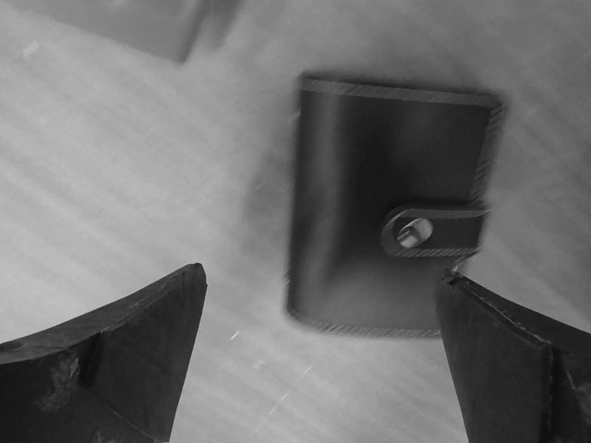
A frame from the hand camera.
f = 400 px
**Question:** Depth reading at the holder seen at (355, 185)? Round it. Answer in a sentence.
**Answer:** The camera sees the holder seen at (355, 185) at a depth of 6 in.

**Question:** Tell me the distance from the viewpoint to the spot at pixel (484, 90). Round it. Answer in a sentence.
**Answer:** Along the camera's viewing axis, the spot at pixel (484, 90) is 6 in out.

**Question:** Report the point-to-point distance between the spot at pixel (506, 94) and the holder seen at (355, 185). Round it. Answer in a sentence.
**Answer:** The spot at pixel (506, 94) and the holder seen at (355, 185) sit about 3 in from each other.

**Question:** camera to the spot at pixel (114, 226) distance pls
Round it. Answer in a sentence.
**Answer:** The spot at pixel (114, 226) lies at roughly 8 in from the camera.

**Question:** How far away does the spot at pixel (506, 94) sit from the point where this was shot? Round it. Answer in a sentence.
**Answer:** In this image, the depth of the spot at pixel (506, 94) is roughly 6 in.

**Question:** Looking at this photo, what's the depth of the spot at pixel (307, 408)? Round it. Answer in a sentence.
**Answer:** The camera depth at the spot at pixel (307, 408) is 9 in.

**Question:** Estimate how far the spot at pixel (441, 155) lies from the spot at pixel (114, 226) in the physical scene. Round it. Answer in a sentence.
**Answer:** The distance of the spot at pixel (114, 226) from the spot at pixel (441, 155) is about 6 in.

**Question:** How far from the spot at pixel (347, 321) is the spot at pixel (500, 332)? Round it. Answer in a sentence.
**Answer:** The vector from the spot at pixel (500, 332) to the spot at pixel (347, 321) has a length of 3 in.

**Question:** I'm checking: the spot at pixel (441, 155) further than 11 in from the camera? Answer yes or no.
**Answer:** no

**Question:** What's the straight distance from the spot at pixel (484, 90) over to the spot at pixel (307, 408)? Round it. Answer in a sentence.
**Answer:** A straight line from the spot at pixel (484, 90) to the spot at pixel (307, 408) would be 7 in long.

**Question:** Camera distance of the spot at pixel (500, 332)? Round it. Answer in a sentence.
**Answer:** The spot at pixel (500, 332) appears at a camera distance of 4 in.

